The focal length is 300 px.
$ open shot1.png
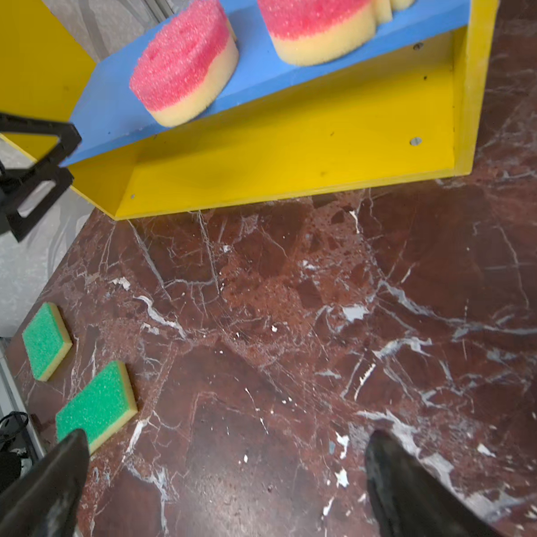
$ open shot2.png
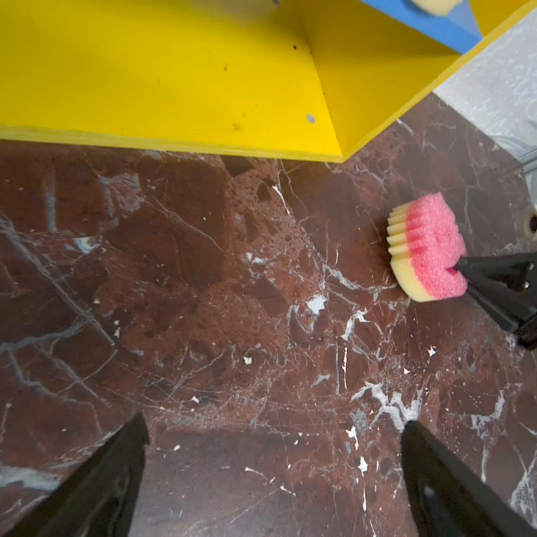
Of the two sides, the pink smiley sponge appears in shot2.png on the right.
